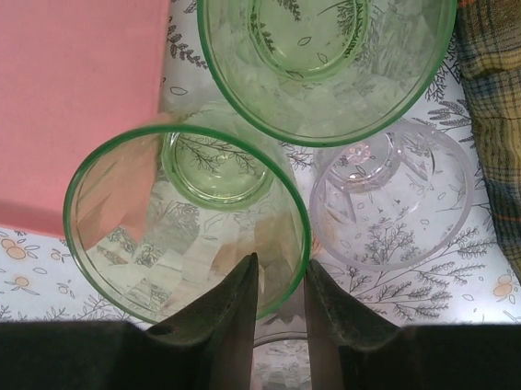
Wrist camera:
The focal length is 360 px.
[request] Compared with panning right, does panning the camera left carry less or more chance of the salmon-pink tray at (75, 66) blocking the middle of the view?
(A) less (B) more
[reply] (B)
[request] Suppose a toy car drives from the plaid cloth at (513, 41) straight to the photo's left side. Does it have to cross the middle of the photo?
(A) yes (B) no
[reply] (A)
